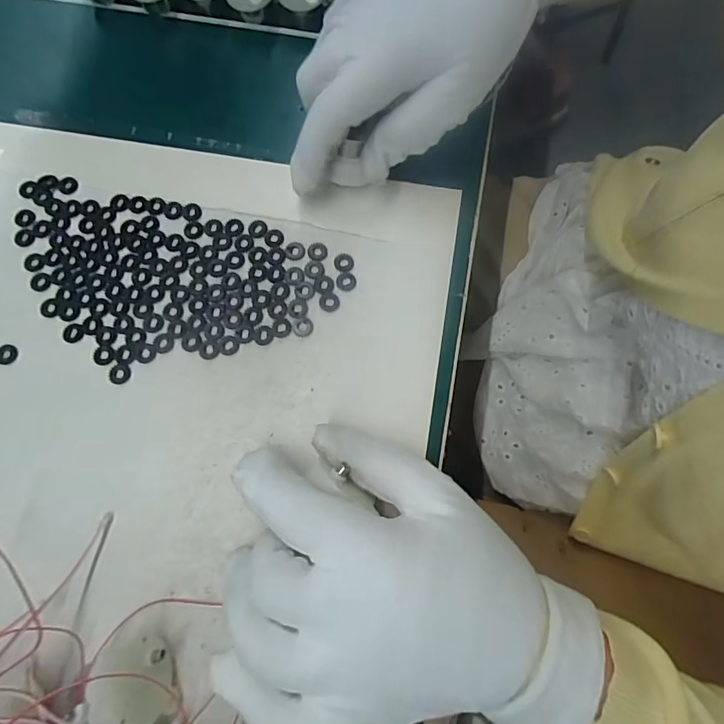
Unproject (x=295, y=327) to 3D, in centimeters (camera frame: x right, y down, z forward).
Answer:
(-3.4, -1.9, 24.2)

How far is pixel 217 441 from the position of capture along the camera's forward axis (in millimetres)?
236

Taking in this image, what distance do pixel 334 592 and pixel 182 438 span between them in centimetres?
10.9

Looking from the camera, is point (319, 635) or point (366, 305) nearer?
point (319, 635)

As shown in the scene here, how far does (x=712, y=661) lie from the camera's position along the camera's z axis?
30.4 centimetres

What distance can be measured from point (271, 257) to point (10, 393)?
0.15 metres

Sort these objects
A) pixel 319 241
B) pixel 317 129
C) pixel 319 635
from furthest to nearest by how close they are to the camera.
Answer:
pixel 319 241
pixel 317 129
pixel 319 635

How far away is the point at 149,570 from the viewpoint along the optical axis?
22.6 cm

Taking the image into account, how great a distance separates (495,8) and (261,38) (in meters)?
0.16

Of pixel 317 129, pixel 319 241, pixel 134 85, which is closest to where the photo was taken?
pixel 317 129

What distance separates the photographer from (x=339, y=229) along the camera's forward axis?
25.3 cm

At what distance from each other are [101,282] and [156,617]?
0.554ft

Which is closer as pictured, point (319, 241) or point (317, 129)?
point (317, 129)

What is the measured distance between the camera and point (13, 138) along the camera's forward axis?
272 millimetres

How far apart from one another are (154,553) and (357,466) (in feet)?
0.35

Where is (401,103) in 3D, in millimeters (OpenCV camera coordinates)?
(19, -124, 209)

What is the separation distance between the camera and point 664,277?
0.22 m

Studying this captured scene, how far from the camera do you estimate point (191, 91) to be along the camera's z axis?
0.28 metres

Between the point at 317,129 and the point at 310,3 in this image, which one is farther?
the point at 310,3

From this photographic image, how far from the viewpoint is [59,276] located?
0.838 ft

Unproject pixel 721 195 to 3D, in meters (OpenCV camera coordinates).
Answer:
(0.159, -0.074, 0.190)

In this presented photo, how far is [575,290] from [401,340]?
0.566 ft

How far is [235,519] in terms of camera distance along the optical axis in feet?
0.75
